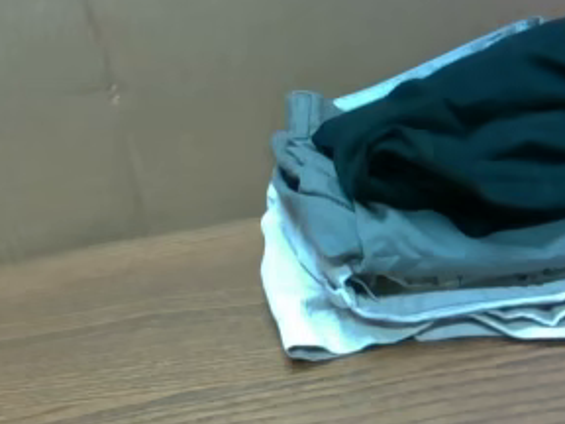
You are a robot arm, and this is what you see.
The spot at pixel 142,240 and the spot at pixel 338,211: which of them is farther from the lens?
spot at pixel 142,240

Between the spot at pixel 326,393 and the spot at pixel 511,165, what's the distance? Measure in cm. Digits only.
16.8

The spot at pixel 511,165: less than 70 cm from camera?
Yep

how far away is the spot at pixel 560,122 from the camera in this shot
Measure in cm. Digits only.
44.4

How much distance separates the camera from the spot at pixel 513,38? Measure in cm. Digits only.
53.4

